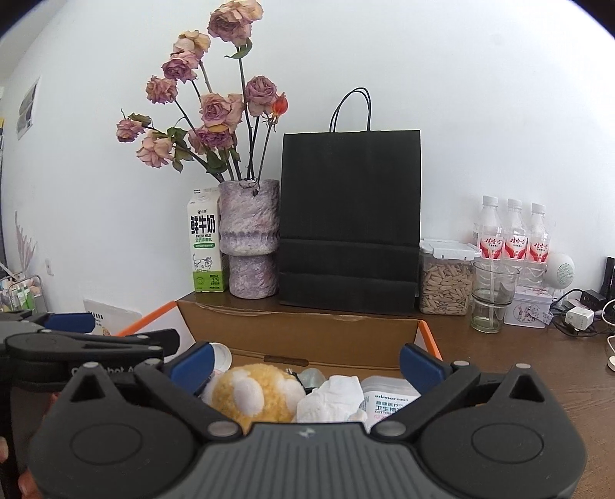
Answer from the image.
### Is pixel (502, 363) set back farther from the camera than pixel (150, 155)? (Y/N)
N.

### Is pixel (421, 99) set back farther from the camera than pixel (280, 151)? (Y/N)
N.

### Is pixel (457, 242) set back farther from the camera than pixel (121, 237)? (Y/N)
N.

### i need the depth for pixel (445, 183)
51.8cm.

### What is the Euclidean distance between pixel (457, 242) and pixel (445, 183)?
12.6cm.

